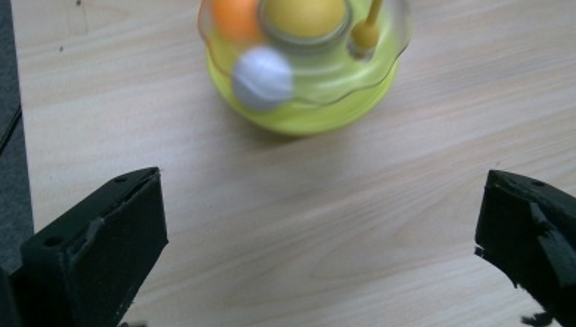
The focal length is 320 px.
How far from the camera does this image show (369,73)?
4.86 inches

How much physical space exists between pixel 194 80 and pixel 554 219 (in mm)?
164

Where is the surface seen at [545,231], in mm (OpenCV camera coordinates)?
(55, 15, 68)

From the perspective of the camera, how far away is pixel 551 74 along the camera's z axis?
204 mm

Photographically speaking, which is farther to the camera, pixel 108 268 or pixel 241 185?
pixel 241 185

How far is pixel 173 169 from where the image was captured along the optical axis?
0.16 meters

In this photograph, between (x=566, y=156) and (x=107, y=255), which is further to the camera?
(x=566, y=156)

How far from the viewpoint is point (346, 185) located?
0.17 meters

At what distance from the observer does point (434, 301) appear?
0.500 feet

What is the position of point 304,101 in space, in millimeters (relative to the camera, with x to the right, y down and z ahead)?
(6, -23, 121)

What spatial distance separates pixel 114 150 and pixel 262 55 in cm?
9.2

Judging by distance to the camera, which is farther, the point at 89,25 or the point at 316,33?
the point at 89,25

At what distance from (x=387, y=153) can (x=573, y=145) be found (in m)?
0.12

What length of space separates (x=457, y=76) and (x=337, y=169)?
101 mm

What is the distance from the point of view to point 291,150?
169 mm

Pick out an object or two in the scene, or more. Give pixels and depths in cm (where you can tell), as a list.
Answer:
- yellow dome (304, 11): 12.2 cm
- white ball (263, 76): 11.9 cm
- thin yellow stalk (377, 8)
- yellow-green toy (303, 55): 12.0 cm
- orange ball (234, 11): 12.5 cm

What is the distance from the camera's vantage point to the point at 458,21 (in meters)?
0.21

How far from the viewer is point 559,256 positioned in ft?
0.21
